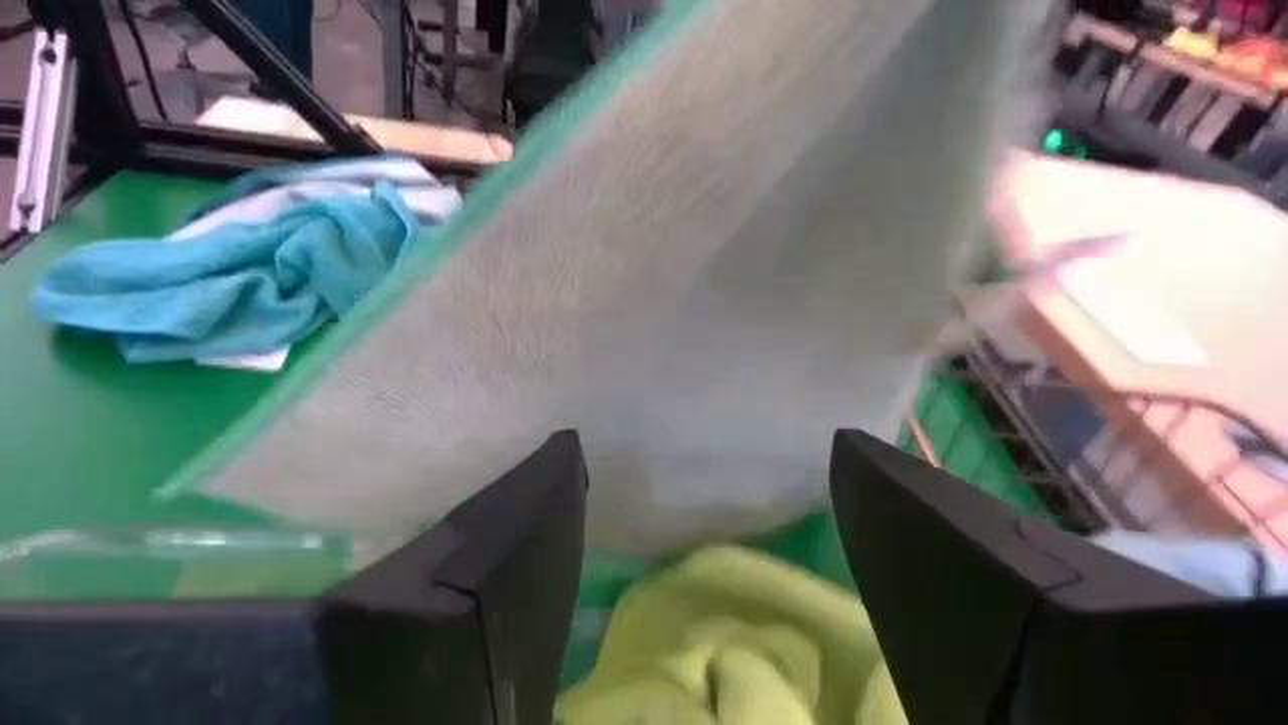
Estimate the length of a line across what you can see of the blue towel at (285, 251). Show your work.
True size ≈ 27.2 cm
Edge pixels: (104, 331), (439, 185)
Size in the image = √((439 - 104)² + (331 - 185)²) = 365 px
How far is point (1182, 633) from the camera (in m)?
0.044
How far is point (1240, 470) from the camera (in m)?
0.507
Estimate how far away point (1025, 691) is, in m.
0.060
